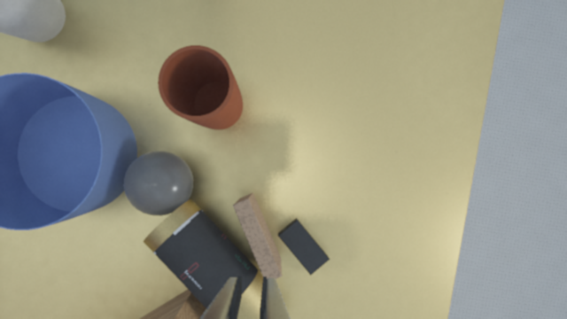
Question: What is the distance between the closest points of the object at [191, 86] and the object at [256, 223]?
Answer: 77 mm

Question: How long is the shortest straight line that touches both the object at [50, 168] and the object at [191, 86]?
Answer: 66 mm

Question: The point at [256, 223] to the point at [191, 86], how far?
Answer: 158 mm

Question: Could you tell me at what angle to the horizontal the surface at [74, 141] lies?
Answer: 0 degrees

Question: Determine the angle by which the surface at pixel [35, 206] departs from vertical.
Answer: 4 degrees

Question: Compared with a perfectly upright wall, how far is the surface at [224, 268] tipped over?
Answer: 58 degrees

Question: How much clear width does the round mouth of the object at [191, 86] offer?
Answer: 55 mm

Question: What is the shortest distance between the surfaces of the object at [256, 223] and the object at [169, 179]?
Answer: 48 mm

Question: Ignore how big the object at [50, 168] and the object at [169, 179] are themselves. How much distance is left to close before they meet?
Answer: 7 mm

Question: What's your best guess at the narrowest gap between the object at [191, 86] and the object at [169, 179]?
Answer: 39 mm

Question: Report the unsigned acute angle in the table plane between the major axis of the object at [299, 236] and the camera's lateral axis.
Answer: 50 degrees

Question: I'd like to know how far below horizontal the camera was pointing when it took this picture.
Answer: 88 degrees

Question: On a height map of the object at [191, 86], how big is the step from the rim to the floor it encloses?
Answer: 95 mm

